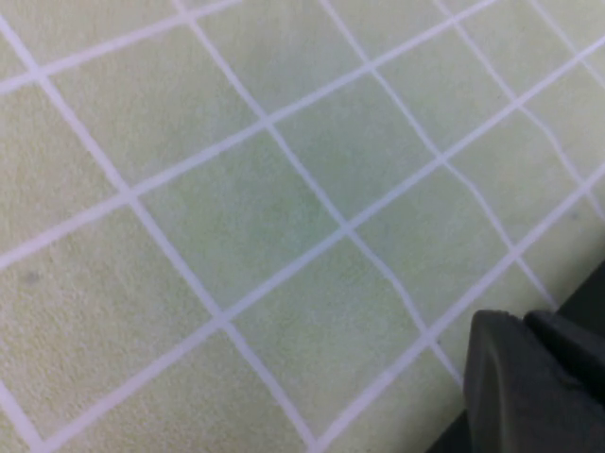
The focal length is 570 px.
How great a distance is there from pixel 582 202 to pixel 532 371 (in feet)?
0.46

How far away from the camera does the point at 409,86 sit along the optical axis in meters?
0.20

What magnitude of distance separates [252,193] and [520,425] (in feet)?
0.33

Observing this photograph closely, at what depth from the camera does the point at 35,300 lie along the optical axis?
0.13 meters

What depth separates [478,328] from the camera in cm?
10.9

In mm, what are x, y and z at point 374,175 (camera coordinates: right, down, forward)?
(24, -18, 176)

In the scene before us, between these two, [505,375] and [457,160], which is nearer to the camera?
[505,375]

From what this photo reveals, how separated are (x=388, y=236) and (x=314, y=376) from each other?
0.158ft

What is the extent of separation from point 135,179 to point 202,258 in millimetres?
27

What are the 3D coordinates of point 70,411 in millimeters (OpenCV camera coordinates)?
(-51, 40, 130)

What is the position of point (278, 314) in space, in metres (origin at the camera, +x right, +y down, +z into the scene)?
(-0.005, 0.021, 0.150)

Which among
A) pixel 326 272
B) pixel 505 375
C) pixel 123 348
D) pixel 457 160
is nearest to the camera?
pixel 505 375

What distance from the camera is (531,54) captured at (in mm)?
224

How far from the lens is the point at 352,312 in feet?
0.52

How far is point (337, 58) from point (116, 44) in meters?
0.07

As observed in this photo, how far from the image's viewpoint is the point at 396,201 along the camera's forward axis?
6.92 inches

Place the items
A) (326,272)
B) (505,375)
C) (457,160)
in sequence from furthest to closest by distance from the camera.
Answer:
1. (457,160)
2. (326,272)
3. (505,375)

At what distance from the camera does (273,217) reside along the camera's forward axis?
6.25 inches

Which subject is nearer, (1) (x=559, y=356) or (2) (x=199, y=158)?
(1) (x=559, y=356)

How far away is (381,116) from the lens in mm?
185

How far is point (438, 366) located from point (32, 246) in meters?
0.11

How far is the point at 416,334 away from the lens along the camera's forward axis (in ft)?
0.53

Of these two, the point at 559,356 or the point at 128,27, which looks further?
the point at 128,27
